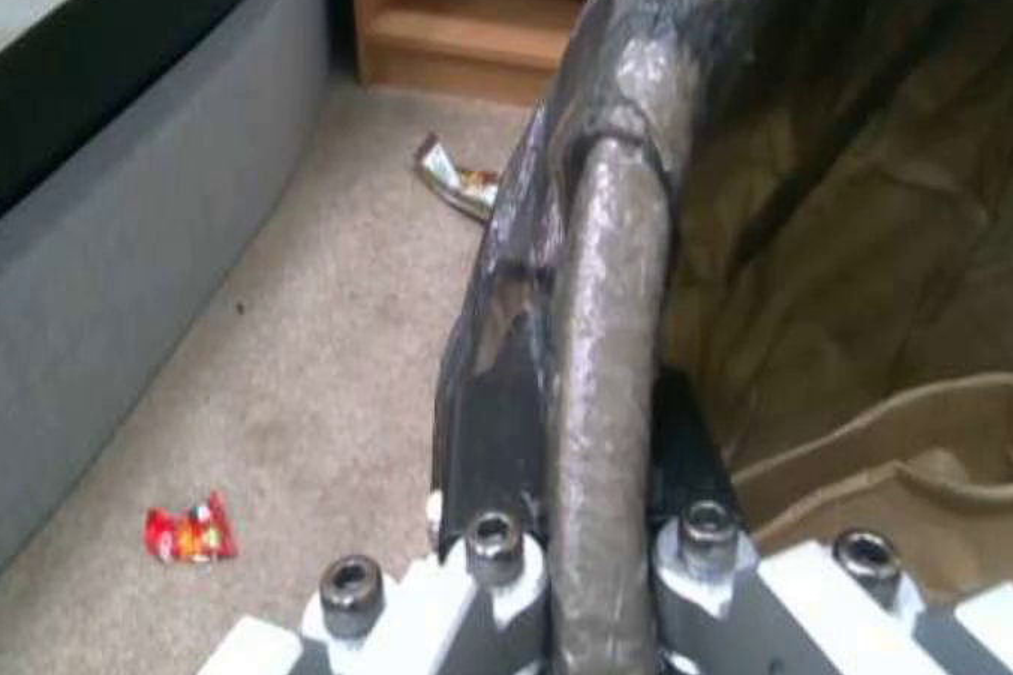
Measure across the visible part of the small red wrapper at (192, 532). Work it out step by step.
Real size ≈ 7.3 cm
Endpoints: (144, 545), (230, 523)
Apparent size = √((230 - 144)² + (545 - 523)²) = 89 px
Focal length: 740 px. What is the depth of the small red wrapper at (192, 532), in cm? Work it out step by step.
Distance = focal length × real size / apparent size = 740 × 7.3 / 89 = 60.7 cm
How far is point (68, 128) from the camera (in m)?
0.610
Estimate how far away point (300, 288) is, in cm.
84.4
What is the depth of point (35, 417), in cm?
60.7
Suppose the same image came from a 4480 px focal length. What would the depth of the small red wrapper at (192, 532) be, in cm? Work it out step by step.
Distance = focal length × real size / apparent size = 4480 × 7.3 / 89 = 367.5 cm
